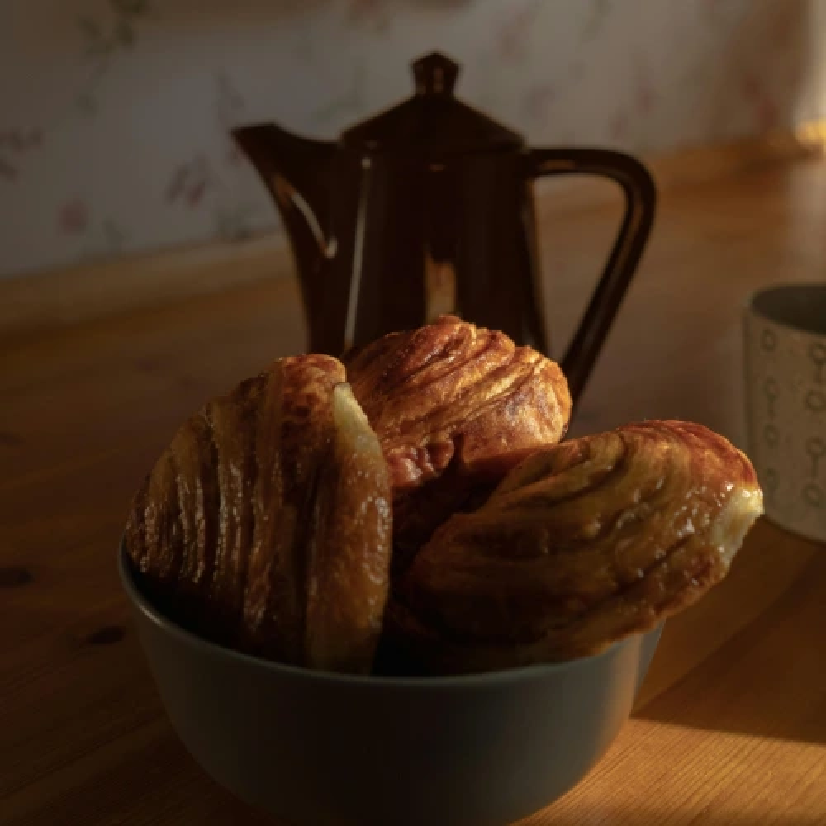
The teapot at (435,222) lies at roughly seven hundred eighty millimetres from the camera.
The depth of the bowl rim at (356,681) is four hundred eighty-seven millimetres.
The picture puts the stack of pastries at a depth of five hundred fifty-six millimetres.
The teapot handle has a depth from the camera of seven hundred ninety-eight millimetres.
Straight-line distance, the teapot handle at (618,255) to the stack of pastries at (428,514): two hundred eighty-one millimetres.
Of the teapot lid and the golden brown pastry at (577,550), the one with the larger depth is the teapot lid.
